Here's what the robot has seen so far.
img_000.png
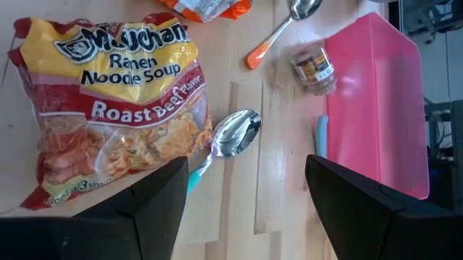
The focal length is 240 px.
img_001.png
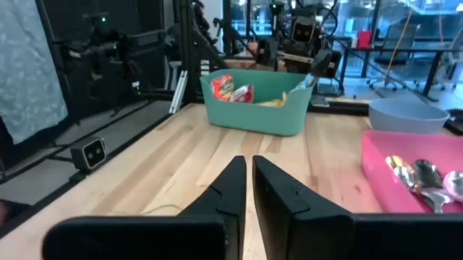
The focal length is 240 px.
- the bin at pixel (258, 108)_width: 25 centimetres
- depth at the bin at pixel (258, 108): 54 centimetres
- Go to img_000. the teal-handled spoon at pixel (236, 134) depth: 22 centimetres
